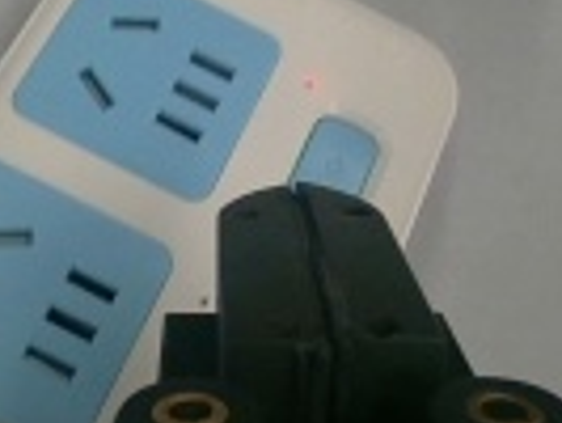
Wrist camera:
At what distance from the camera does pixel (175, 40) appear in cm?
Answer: 14.8 cm
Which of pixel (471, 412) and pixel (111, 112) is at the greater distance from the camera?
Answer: Pixel (111, 112)
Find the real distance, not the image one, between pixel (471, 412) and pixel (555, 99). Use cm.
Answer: 14.3 cm
